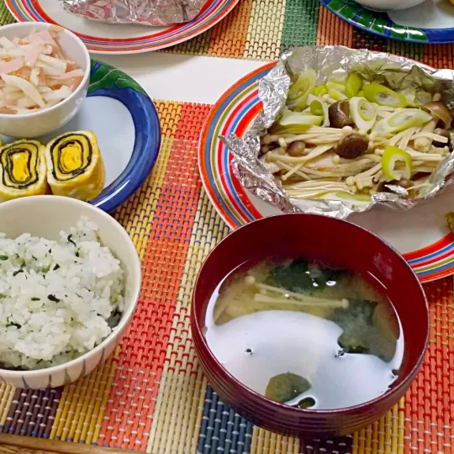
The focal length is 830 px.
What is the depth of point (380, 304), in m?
0.43
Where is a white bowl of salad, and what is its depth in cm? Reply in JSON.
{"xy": [23, 79], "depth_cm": 54.9}
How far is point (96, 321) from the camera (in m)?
0.42
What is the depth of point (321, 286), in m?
0.44
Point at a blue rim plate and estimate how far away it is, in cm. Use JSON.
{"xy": [97, 87], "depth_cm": 58.1}
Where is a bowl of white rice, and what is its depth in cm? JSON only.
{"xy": [34, 290], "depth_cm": 42.3}
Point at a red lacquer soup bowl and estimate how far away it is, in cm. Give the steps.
Location: (322, 250)
Edge pixels: (297, 213), (332, 435)
Span in the image = √((332 - 297)² + (435 - 213)²) = 225 px
Real span ≈ 11.4 cm
Distance = focal length × real span / span in the image = 830 × 11.4 / 225 = 42.1 cm
